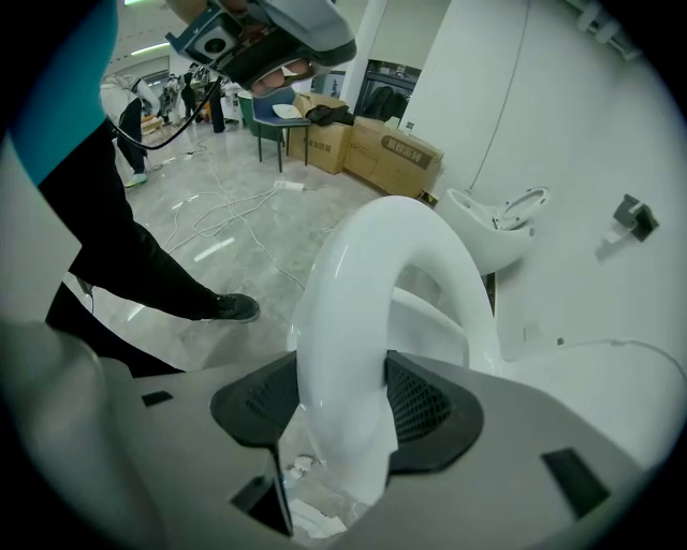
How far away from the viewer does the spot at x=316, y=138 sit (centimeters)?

~125.7 centimeters

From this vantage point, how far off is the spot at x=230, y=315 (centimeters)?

~56.2 centimeters

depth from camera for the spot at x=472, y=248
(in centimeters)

~86.9 centimeters

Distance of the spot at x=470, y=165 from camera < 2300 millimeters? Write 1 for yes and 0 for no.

1

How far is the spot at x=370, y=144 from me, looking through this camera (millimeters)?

~1168 millimeters

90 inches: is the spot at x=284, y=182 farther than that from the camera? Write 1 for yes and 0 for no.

0

